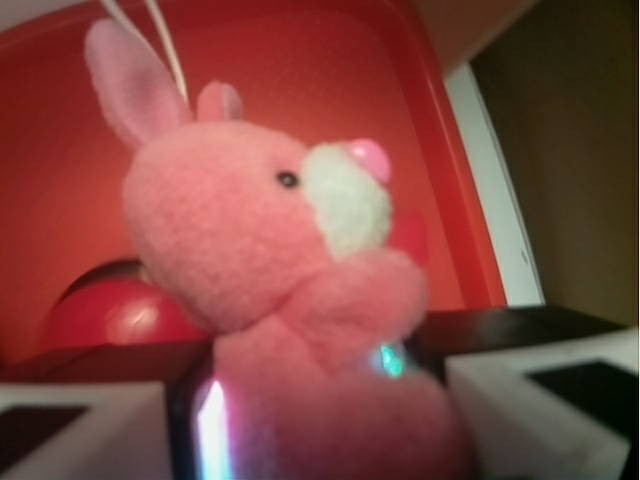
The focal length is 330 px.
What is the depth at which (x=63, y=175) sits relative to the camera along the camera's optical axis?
0.174 meters

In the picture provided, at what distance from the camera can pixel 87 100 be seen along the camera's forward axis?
0.177m

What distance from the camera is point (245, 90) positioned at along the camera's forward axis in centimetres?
18.3

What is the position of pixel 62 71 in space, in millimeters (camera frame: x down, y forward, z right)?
(-99, 174, -138)

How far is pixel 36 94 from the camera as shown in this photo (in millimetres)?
172

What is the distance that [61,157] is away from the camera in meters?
0.174

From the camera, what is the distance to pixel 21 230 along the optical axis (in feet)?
0.558

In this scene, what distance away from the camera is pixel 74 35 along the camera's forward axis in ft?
0.554

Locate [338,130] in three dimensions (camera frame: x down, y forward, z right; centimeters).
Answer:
(-6.7, 19.2, 2.0)

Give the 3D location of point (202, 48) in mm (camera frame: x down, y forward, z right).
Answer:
(-112, 181, -58)

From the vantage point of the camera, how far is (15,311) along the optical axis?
0.552ft

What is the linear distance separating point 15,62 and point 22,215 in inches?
3.52

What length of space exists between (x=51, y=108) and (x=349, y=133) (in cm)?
17.1

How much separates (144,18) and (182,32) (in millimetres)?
22

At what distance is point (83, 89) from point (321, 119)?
0.136 metres

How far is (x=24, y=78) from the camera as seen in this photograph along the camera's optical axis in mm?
170
